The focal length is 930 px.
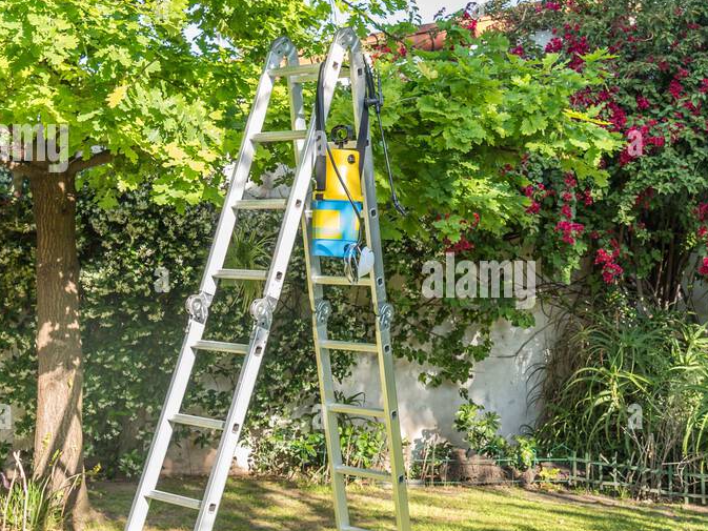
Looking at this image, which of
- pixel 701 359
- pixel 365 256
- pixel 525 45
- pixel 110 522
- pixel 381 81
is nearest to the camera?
pixel 365 256

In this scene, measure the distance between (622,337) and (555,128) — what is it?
363 centimetres

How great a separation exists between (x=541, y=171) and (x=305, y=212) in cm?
441

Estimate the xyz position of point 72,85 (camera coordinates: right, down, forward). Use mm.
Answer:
(-1451, -930, 5173)

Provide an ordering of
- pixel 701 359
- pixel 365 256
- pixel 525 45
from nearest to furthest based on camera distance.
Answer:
pixel 365 256, pixel 701 359, pixel 525 45

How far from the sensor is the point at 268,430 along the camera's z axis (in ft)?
27.7

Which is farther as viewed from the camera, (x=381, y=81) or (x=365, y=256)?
(x=381, y=81)

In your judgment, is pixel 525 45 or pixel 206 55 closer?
pixel 206 55

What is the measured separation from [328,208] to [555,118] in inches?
60.0

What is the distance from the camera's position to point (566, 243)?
859cm

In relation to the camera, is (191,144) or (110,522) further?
(110,522)

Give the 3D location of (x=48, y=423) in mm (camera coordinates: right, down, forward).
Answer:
(-2119, 1118, 6800)

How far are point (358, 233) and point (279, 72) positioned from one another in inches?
33.6

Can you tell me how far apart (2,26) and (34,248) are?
3644 mm

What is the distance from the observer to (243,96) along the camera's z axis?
568 cm

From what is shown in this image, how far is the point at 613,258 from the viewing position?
884cm

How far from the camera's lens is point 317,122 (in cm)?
440

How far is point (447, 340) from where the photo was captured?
353 inches

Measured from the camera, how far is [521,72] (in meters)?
5.36

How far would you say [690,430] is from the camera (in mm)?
7433

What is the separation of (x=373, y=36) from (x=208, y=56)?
6624mm

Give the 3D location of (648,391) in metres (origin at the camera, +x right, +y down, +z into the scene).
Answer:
(2.62, 1.12, 7.97)

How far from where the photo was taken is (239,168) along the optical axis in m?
4.54
